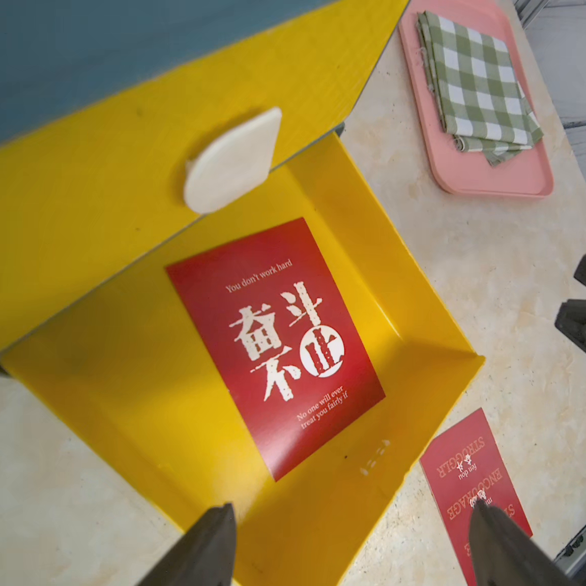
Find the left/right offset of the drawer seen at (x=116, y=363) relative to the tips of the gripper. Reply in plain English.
12.6 centimetres left to line up with the drawer seen at (x=116, y=363).
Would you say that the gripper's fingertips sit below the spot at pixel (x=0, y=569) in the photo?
No.
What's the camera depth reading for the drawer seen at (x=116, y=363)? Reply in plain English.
Close to 19.0 centimetres.
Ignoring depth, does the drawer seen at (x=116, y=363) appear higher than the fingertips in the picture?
Yes.
